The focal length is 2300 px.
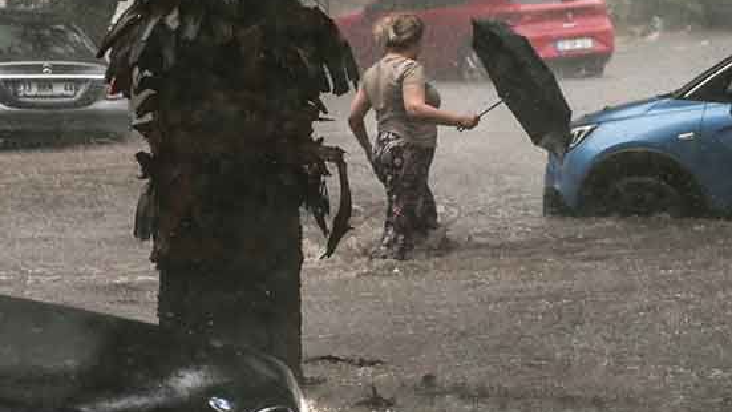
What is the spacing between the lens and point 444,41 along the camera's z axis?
3006 centimetres

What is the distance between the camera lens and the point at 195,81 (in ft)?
28.0

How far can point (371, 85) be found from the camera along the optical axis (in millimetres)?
13215

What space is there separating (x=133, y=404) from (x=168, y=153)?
9.31 feet

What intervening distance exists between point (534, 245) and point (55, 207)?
4.92 meters

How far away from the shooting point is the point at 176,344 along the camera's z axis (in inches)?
254

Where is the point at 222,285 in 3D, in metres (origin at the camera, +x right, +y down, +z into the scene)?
(-0.54, 0.30, 8.70)

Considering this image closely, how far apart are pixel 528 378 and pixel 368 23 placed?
21893 mm

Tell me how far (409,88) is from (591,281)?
1572 millimetres

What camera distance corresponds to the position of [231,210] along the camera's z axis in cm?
865

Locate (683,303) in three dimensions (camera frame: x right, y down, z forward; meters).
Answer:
(1.57, 0.48, 11.33)

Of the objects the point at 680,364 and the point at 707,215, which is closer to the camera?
the point at 680,364

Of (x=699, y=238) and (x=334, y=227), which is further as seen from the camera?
(x=699, y=238)

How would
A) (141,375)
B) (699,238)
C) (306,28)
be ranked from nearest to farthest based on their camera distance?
1. (141,375)
2. (306,28)
3. (699,238)

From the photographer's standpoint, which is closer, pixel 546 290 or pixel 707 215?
pixel 546 290

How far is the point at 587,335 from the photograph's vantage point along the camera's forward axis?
10.5m

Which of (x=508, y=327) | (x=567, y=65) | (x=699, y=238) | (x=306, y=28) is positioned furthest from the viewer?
(x=567, y=65)

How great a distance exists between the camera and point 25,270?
45.8 feet

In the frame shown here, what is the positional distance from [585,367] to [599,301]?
1.95 meters

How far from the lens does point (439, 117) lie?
1296 centimetres

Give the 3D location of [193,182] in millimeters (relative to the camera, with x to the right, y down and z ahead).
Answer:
(-634, -85, 8567)

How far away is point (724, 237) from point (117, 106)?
1060 centimetres

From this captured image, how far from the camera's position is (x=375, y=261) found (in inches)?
534
